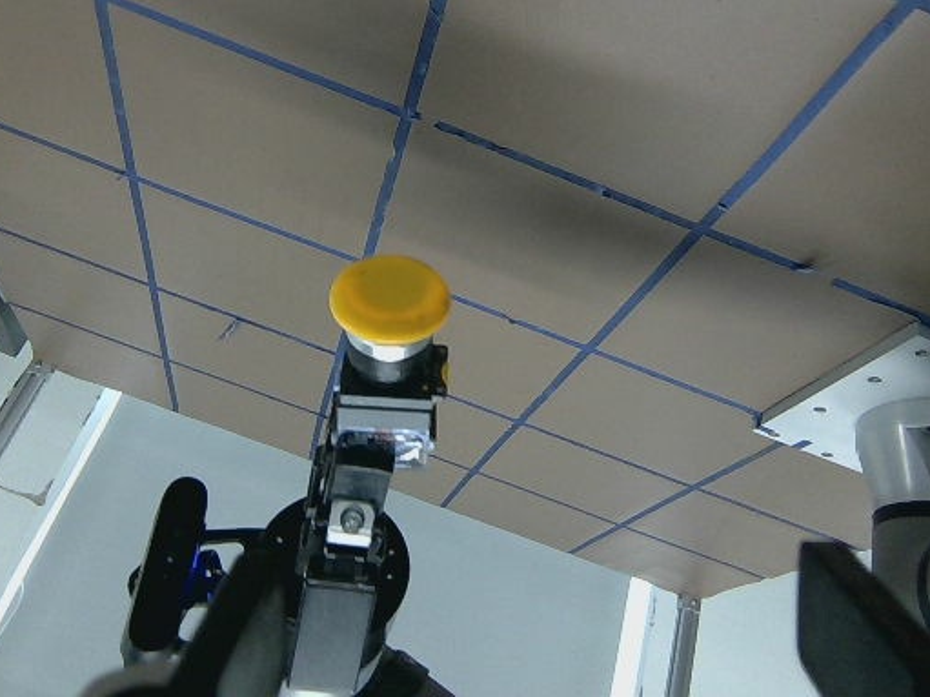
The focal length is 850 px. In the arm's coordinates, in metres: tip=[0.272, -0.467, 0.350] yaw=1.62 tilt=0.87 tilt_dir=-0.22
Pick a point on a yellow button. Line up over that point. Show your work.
Yellow button: pixel (390, 301)
Where the gripper would land: above the image
Offset right in the image ≈ -0.084 m
Offset up in the image ≈ -0.112 m
Image right, in the arm's axes = (cos(yaw), sin(yaw)) = (cos(1.62), sin(1.62)) = (-0.049, 0.999)
Image up, in the arm's axes = (-sin(yaw), cos(yaw)) = (-0.999, -0.049)
Move = offset right * image right + offset up * image up = -0.084 * (-0.049, 0.999) + (-0.112) * (-0.999, -0.049) = (0.116, -0.078) m
New position = tip + move = (0.272, -0.467) + (0.116, -0.078) = (0.388, -0.545) m
Distance to move = sqrt(0.116^2 + (-0.078)^2) = 0.140 m
Already lined up (within 0.02 m)? 0.140 >= 0.02, so no
